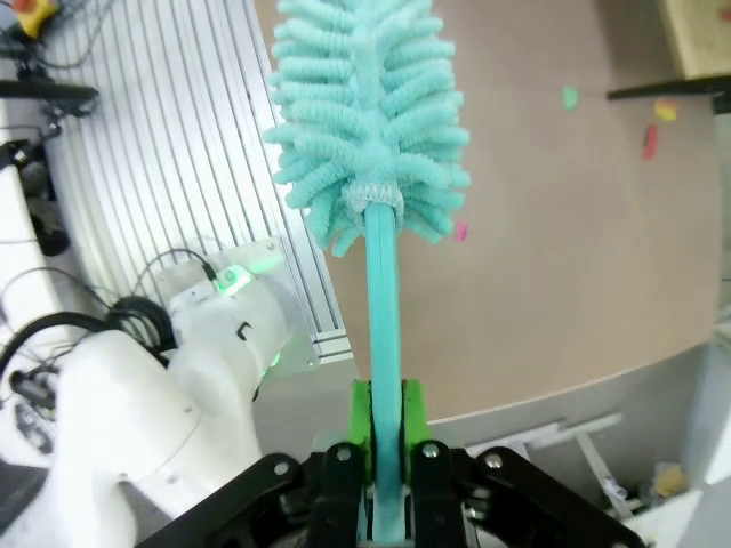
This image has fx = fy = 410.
**Question:** The surface at 400,486 nearer to the lens than the surface at 645,312?
**Answer:** yes

**Question:** The surface at 318,170 nearer to the lens than the surface at 440,348?
**Answer:** yes

**Question:** The surface at 487,183 nearer to the lens than the surface at 259,209?
**Answer:** yes

**Question:** Estimate the camera's range to the surface at 45,91. I need it in mm. Digits only.
**Answer:** 365

